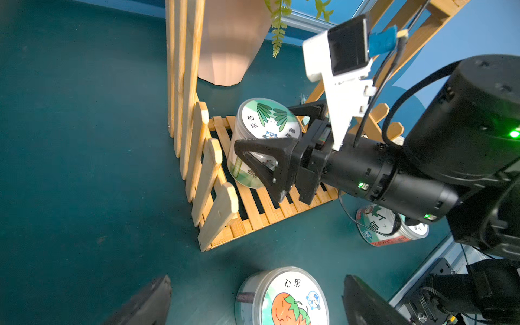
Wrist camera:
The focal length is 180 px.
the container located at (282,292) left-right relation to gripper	right
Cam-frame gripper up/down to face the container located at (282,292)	down
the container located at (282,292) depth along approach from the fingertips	55 mm
